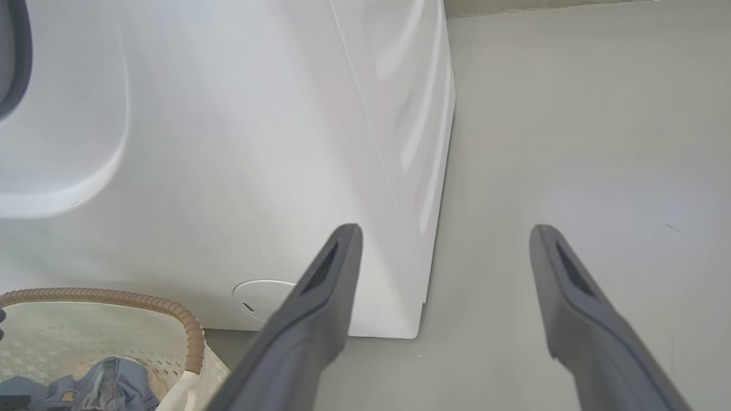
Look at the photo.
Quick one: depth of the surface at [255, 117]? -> 218 mm
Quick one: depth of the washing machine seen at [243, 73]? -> 199 mm
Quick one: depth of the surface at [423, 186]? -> 420 mm
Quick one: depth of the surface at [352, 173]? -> 244 mm
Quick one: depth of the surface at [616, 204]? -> 446 mm
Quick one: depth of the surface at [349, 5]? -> 230 mm
